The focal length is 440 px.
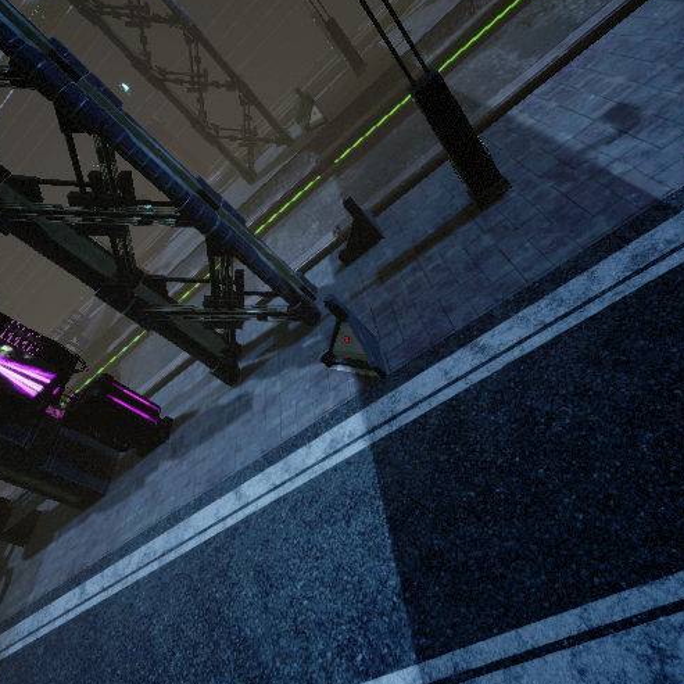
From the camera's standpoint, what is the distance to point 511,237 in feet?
24.5

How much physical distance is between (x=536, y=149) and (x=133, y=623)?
11436mm

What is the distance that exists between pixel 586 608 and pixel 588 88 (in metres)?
8.73

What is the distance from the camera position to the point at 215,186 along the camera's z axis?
1074 inches

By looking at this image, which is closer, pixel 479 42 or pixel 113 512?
pixel 113 512

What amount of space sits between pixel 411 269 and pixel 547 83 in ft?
16.6

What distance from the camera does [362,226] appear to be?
32.6 feet

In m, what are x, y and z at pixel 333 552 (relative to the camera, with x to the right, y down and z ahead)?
(-0.12, 2.88, 6.10)

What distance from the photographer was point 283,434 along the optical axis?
832 centimetres

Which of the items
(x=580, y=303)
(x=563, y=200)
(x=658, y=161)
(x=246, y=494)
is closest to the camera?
(x=580, y=303)

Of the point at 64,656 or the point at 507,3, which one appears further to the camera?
the point at 507,3

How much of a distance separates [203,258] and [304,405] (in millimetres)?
15384

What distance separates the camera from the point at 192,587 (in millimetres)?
7506

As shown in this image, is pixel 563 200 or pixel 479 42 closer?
pixel 563 200

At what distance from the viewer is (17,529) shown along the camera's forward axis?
13.4 metres

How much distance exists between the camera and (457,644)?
4.54m

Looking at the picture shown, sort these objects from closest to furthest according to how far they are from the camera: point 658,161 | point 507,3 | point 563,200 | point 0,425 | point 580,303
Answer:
point 580,303 → point 658,161 → point 563,200 → point 0,425 → point 507,3

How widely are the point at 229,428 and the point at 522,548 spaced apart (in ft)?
21.8

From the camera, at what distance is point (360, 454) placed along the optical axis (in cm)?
683

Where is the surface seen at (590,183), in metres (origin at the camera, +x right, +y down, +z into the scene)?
(3.84, -2.46, 7.03)

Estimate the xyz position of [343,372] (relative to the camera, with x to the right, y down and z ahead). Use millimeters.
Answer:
(12, 561, 8258)

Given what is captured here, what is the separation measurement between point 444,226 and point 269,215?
11.9 meters

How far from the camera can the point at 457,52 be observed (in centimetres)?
1622
